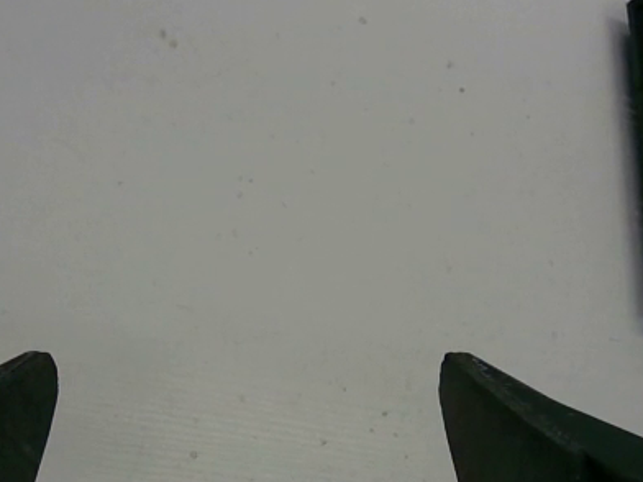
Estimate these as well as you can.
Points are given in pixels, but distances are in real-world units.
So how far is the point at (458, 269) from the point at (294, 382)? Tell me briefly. 0.168 meters
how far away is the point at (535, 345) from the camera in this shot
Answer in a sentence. It's about 0.504 meters away.
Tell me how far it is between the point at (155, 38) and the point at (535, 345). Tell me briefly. Close to 0.375 meters.
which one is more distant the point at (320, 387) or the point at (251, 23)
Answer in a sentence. My answer is the point at (251, 23).
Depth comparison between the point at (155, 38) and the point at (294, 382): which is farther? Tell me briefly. Probably the point at (155, 38).
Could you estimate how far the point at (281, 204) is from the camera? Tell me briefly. Estimated at 0.472 meters.
